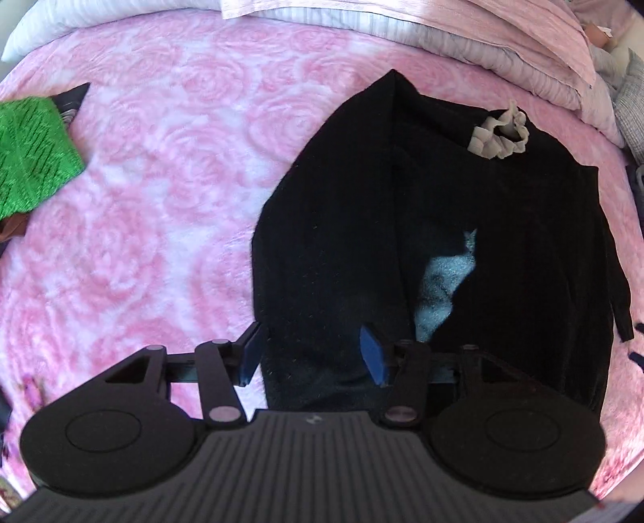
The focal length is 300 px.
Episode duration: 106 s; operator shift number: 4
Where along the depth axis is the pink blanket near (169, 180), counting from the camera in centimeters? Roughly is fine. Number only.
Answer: 31
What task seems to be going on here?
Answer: The gripper seems to be handling or folding clothes on a bed.
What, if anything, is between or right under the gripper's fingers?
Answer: a piece of black clothing
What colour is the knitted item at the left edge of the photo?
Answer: bright green
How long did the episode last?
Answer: 106 s
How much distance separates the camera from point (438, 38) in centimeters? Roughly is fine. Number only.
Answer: 34
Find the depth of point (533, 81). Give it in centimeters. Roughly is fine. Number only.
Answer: 35
